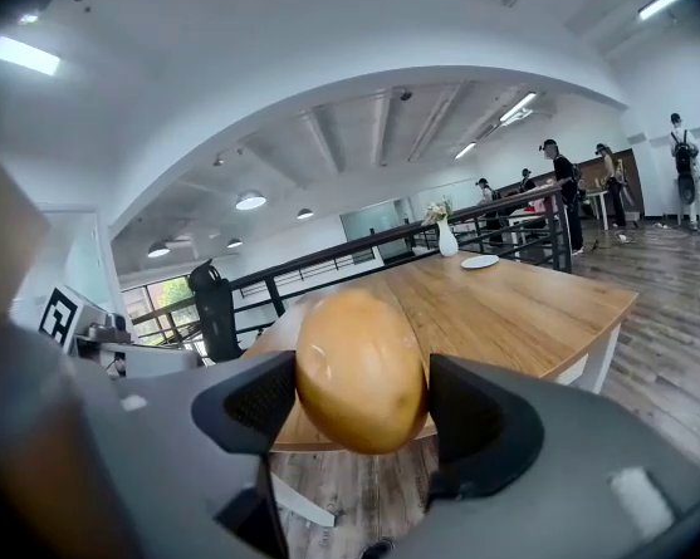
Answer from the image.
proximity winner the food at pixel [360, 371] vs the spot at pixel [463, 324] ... The food at pixel [360, 371].
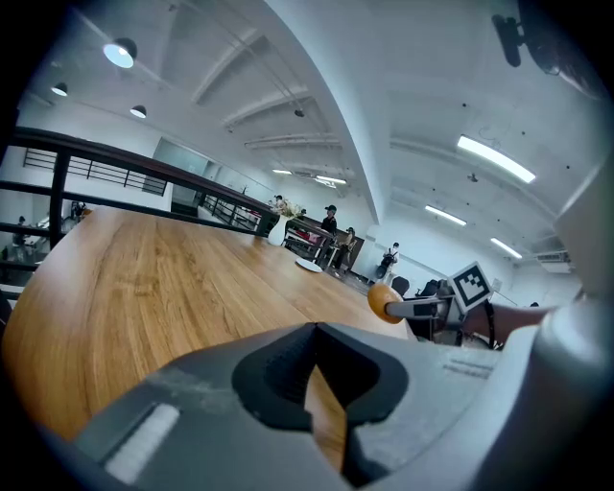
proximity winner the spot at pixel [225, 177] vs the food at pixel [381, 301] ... The food at pixel [381, 301].
